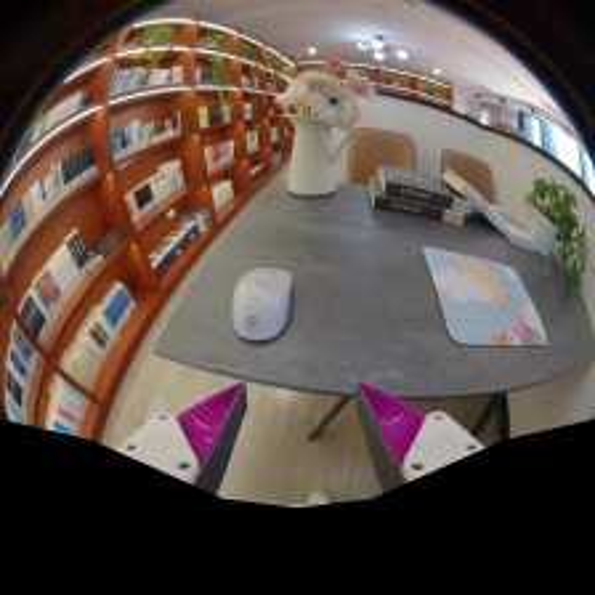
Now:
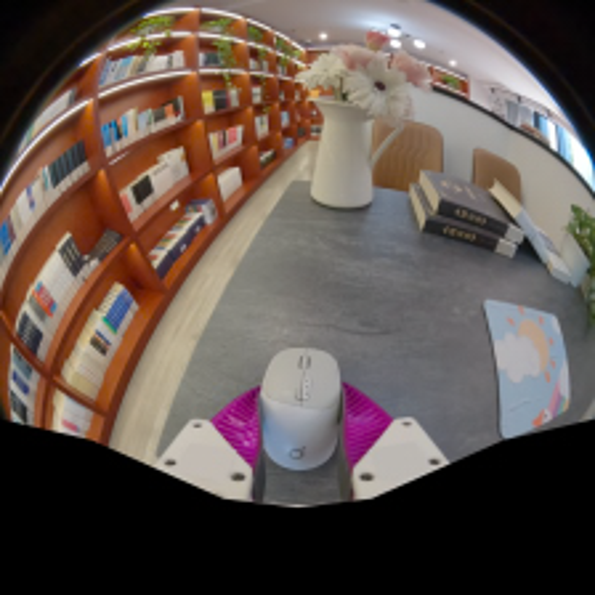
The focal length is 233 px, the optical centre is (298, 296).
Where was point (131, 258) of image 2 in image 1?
[132, 259]
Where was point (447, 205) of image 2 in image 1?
[393, 186]
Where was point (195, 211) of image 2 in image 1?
[189, 219]
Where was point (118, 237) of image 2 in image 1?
[120, 237]
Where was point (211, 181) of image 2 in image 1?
[205, 192]
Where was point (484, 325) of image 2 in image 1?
[423, 262]
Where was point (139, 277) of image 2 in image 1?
[138, 278]
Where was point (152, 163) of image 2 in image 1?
[153, 172]
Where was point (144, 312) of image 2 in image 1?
[142, 309]
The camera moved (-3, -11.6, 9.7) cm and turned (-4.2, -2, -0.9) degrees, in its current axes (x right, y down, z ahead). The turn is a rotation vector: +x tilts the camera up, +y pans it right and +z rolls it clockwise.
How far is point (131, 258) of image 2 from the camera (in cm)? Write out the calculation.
Same point in image 1: (132, 259)
Lens distortion: too large to triangulate
Depth ≈ 104.7 cm
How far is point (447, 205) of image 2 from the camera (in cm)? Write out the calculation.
Same point in image 1: (393, 186)
Lens distortion: too large to triangulate
Depth ≈ 32.4 cm
